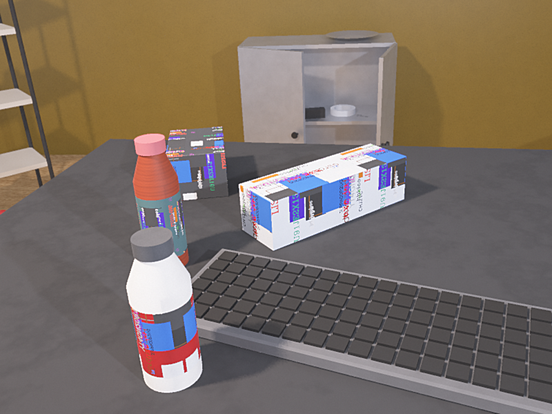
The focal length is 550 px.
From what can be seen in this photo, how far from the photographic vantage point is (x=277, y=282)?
0.54m

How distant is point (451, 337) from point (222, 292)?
0.21 meters

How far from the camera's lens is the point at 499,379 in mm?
411

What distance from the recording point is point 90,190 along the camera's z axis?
80.9 centimetres

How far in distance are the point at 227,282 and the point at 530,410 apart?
0.28 m

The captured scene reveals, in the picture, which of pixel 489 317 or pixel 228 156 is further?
pixel 228 156

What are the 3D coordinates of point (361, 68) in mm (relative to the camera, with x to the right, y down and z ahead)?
(377, -613, 2445)

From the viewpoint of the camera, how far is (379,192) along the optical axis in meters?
0.70

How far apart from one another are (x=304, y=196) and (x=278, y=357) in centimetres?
21.5

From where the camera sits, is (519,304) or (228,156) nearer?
(519,304)

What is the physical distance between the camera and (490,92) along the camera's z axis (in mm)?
2648

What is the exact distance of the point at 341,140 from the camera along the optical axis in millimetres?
2600

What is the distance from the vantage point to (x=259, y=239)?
646mm

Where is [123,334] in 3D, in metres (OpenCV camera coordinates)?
(-0.138, 0.116, 0.502)

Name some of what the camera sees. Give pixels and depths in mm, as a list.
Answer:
- bottle (163, 312): 402 mm
- box (321, 194): 640 mm
- keyboard (381, 330): 468 mm

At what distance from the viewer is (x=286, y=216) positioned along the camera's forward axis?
24.40 inches

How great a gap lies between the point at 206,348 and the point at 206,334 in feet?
0.04

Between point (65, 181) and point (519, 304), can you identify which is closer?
point (519, 304)
